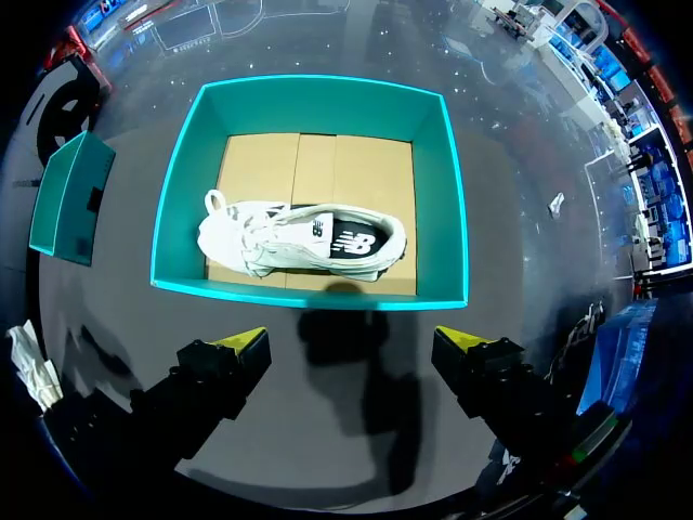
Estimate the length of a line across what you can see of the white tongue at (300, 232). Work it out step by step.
Physical size ~ 6.1 cm
Edges: (280, 231), (332, 235)
Apparent size = sqrt((332 - 280)**2 + (235 - 231)**2) = 52 px
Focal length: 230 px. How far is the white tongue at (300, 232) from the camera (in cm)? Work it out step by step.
Distance = focal length * physical size / apparent size = 230 * 6.1 / 52 = 27.0 cm
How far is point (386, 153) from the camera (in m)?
0.39
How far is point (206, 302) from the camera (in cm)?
32.2
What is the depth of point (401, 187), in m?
0.39
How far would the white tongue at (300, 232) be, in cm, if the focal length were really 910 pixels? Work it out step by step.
Distance = focal length * physical size / apparent size = 910 * 6.1 / 52 = 106.8 cm
